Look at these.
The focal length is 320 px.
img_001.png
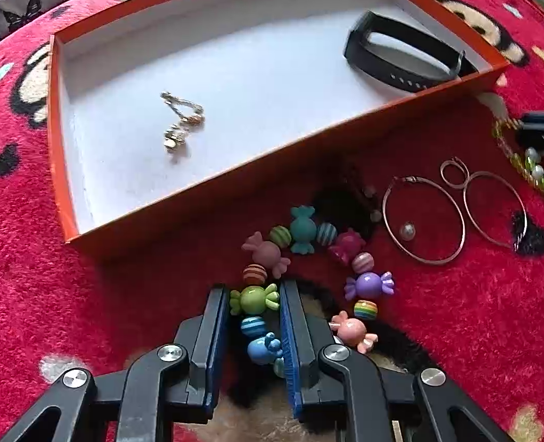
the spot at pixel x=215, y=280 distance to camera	13.4 cm
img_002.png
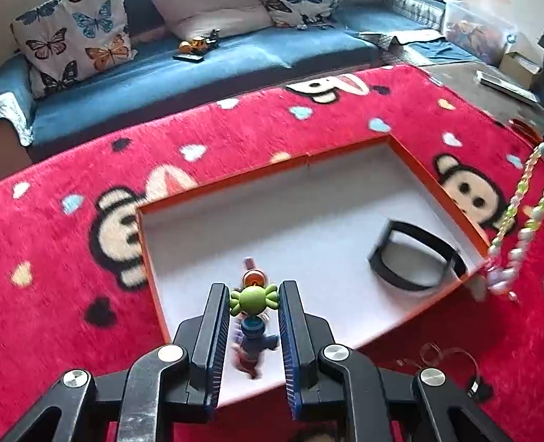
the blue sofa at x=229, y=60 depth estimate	123.6 cm
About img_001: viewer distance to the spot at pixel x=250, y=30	20.6 cm
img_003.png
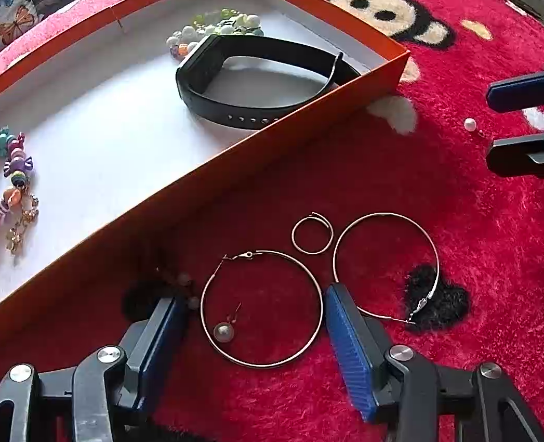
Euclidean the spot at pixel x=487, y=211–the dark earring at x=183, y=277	15.0 cm
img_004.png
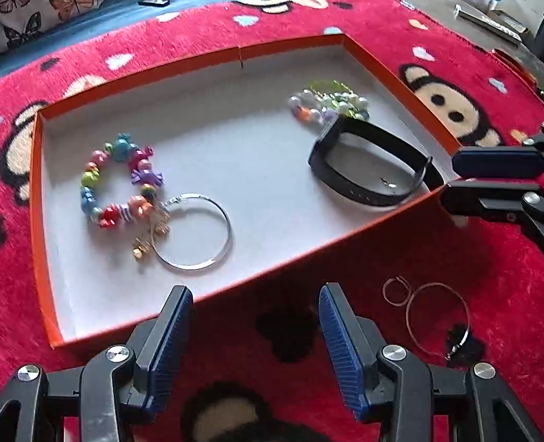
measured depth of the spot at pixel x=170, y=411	13.9 cm
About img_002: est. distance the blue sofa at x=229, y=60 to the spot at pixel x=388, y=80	94.1 cm
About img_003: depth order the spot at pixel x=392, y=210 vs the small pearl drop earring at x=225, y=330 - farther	The spot at pixel x=392, y=210
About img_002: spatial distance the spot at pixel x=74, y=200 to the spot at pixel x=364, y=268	33.0 cm
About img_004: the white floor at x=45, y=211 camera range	17.3 cm
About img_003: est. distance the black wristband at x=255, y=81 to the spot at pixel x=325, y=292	12.7 cm
